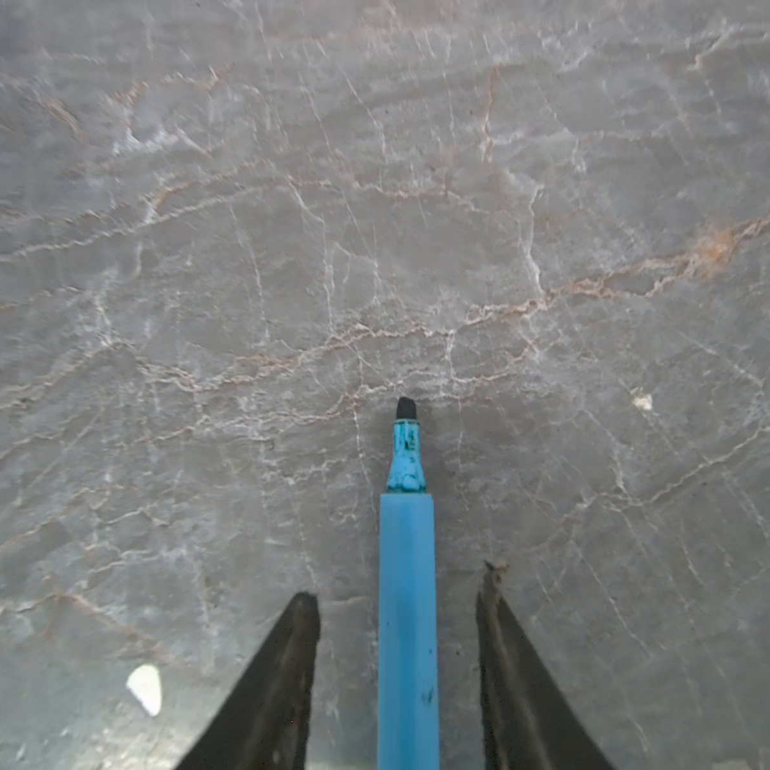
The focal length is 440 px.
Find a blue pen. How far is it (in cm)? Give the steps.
Location: (408, 720)
Edge pixels: (379, 583), (435, 583)
Size in the image = 435 - 379 = 56 px
Real size: about 1.4 cm
Distance = focal length * real size / size in the image = 440 * 1.4 / 56 = 11.0 cm
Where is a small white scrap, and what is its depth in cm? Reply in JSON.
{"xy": [143, 683], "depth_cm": 12.0}
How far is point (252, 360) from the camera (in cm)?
14.2
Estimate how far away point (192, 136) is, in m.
0.164
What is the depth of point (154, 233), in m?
0.154
